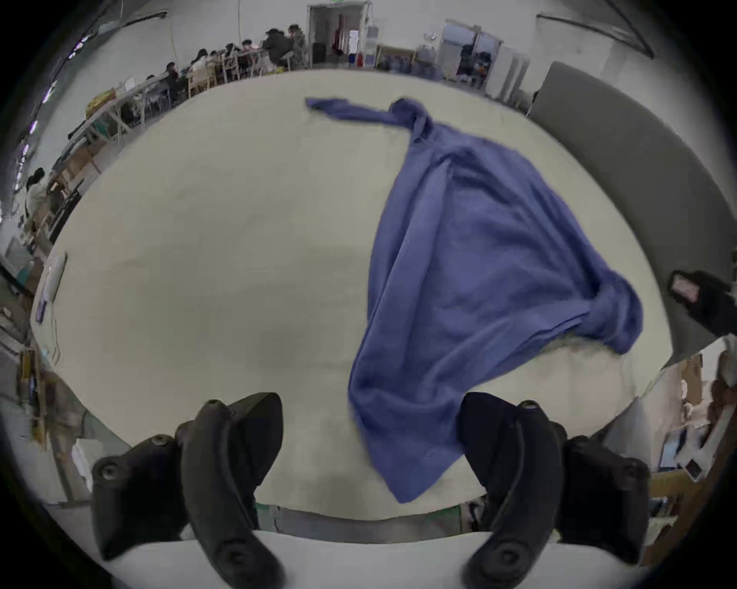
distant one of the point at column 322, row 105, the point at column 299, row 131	the point at column 322, row 105
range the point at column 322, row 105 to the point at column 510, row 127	63.0 centimeters
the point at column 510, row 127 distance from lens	49.6 centimeters
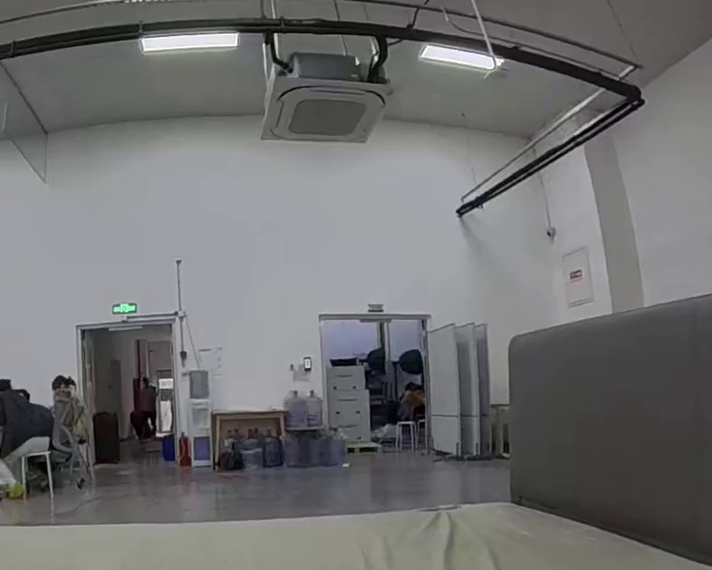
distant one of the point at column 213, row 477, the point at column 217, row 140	the point at column 217, row 140
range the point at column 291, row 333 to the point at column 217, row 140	320.1 centimeters
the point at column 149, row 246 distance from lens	711.5 centimeters
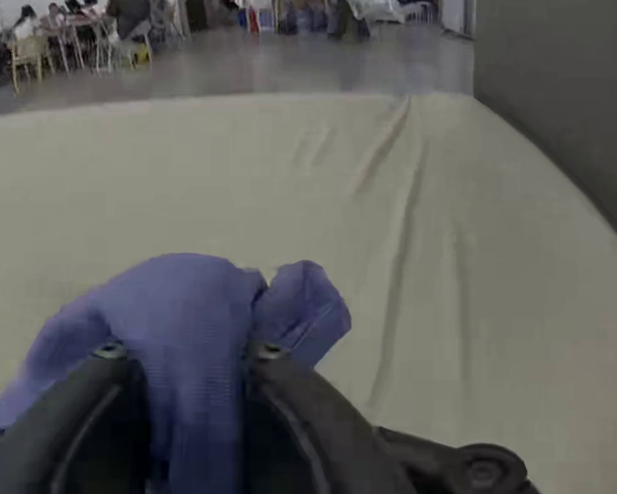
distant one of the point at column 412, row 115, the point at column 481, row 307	the point at column 412, row 115
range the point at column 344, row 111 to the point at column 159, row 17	466.0 centimeters
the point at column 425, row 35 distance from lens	545.9 centimeters
